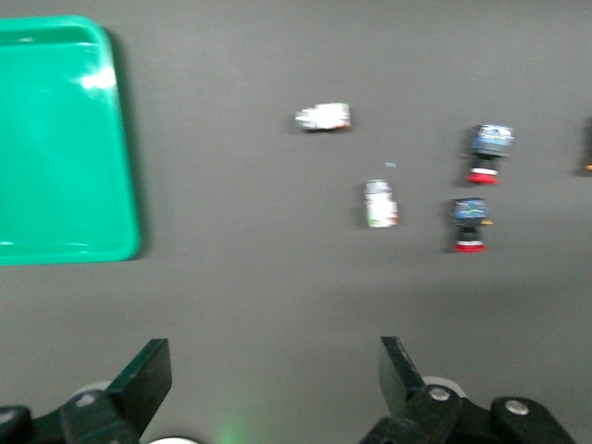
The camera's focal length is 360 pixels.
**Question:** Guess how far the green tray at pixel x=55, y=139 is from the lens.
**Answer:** About 52 cm.

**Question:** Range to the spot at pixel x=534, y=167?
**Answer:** About 51 cm.

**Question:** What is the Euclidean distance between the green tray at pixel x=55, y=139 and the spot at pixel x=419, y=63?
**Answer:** About 53 cm.

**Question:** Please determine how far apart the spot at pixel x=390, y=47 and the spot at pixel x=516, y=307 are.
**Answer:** About 43 cm.

